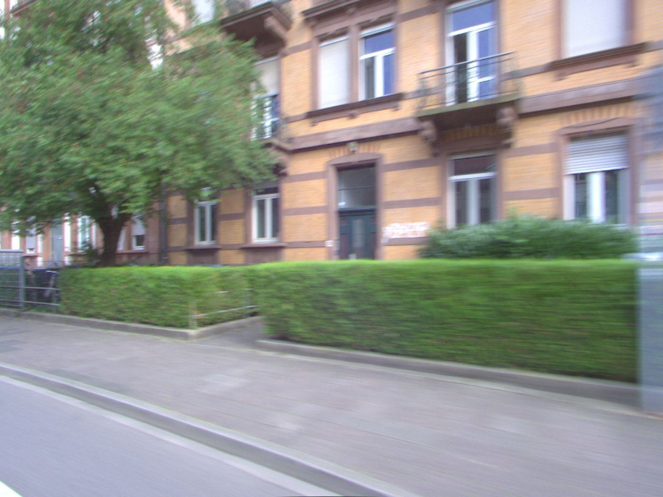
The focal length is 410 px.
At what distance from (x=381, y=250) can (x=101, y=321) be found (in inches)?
267

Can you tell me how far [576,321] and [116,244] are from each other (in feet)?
33.9

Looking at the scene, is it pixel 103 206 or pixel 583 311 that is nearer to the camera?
pixel 583 311

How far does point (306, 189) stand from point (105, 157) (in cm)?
574

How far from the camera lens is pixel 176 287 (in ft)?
23.4

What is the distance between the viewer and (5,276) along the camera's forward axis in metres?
11.3

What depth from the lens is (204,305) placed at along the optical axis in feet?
23.8

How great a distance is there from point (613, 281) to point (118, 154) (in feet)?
25.8

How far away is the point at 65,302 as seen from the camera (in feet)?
30.2

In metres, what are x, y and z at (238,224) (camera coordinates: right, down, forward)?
(-3.00, -0.75, 13.17)

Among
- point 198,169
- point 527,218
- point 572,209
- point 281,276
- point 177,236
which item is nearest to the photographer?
point 281,276

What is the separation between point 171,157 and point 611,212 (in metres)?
9.40

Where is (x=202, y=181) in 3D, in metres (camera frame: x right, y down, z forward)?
(-2.66, -1.32, 8.38)

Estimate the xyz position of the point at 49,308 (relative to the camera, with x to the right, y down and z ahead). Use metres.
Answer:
(-7.13, 1.46, 10.16)

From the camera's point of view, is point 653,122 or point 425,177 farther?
point 425,177

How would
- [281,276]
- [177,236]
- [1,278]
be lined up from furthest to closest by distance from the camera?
[177,236], [1,278], [281,276]

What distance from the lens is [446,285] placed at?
15.2ft

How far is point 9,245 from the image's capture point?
19.5m

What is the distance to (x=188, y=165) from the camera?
304 inches

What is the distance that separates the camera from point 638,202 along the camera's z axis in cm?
843

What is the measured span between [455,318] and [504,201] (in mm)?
5899

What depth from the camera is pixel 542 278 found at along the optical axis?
422 centimetres

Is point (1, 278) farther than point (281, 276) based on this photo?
Yes
